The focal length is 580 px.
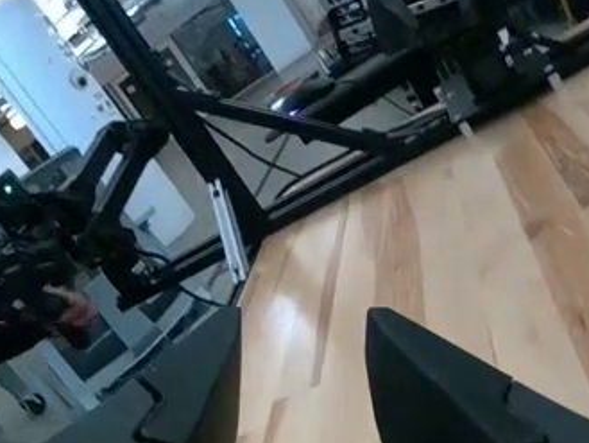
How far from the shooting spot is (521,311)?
0.395 m

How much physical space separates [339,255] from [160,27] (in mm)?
4594

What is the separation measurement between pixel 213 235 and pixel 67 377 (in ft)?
3.521

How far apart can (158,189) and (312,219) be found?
165.90 inches

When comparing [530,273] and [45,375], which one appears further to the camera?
[45,375]

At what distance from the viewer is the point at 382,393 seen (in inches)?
3.78

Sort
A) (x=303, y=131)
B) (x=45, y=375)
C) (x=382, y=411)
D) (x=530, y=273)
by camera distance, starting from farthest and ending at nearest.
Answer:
(x=45, y=375) → (x=303, y=131) → (x=530, y=273) → (x=382, y=411)

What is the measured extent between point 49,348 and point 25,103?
105.84 inches

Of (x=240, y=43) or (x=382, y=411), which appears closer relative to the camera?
(x=382, y=411)

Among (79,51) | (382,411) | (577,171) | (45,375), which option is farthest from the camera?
(79,51)

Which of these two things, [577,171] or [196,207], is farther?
[196,207]

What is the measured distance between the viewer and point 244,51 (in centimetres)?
489.1

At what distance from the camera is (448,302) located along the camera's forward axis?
1.476 ft

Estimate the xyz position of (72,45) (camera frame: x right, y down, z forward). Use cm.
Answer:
(-170.1, -134.1, 434.3)

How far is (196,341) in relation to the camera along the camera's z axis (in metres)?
0.087

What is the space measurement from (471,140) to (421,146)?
7.2 centimetres

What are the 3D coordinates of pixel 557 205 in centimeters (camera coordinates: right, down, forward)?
(20.8, -1.3, 47.8)

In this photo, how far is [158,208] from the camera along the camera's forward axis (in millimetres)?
4826

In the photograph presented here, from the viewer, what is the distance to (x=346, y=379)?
0.438 metres

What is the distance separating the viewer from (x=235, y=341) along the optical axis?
89mm

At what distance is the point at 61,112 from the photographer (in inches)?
157.52

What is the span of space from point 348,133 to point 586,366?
485mm

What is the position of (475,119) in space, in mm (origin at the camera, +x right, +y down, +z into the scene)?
(218, -124, 727)
